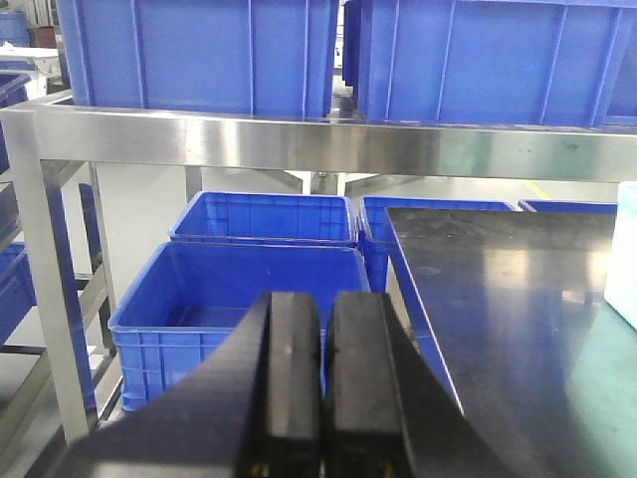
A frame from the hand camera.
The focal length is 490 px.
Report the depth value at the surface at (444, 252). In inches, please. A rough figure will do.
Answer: 20 in
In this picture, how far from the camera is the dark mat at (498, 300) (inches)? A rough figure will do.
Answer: 17 in
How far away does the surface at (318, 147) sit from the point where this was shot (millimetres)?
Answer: 583 mm
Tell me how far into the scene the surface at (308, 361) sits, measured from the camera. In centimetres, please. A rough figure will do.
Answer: 10 cm
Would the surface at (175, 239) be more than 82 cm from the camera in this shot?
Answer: Yes
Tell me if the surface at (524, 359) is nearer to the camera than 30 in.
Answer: Yes
